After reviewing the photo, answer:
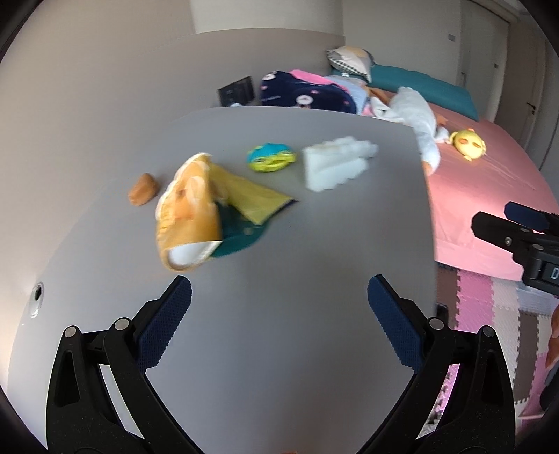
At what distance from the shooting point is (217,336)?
0.460ft

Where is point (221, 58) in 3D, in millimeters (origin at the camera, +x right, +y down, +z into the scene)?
(-164, -453, 447)

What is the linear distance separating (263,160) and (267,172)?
0.080 feet

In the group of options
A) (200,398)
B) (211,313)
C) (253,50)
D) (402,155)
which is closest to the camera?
(200,398)

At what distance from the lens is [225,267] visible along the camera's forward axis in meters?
0.18

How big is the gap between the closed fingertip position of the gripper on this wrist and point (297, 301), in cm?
3.7

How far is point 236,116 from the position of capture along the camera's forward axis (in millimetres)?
410

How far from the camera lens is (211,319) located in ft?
0.49

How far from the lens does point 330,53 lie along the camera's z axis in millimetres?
1284

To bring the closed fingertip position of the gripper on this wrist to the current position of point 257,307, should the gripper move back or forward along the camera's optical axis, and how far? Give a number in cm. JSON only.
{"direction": "forward", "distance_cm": 2.3}

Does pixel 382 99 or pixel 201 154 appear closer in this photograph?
pixel 201 154

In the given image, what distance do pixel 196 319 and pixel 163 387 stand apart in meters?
0.07

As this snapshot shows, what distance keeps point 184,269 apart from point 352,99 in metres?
0.63

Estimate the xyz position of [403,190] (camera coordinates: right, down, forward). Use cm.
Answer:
(14.4, -3.9, 22.4)

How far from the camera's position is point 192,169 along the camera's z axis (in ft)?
0.56

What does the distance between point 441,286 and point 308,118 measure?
3.274 ft

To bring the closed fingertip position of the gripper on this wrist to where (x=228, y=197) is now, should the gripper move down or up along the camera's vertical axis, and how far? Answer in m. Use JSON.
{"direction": "up", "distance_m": 0.060}

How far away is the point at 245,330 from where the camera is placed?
0.467 ft

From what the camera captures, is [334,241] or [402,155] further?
[402,155]

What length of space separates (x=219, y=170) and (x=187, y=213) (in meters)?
0.10

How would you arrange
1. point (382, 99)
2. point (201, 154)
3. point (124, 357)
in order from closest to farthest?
point (124, 357), point (201, 154), point (382, 99)

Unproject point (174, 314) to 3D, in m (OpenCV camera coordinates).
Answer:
(-0.049, 0.042, 0.085)

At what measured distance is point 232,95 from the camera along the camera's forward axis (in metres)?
0.54

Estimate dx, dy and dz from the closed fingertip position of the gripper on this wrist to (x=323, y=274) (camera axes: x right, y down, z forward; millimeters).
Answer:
(34, 6, 37)

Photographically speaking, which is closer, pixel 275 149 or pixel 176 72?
pixel 275 149

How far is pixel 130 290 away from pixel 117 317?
0.105 feet

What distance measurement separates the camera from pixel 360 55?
4.333ft
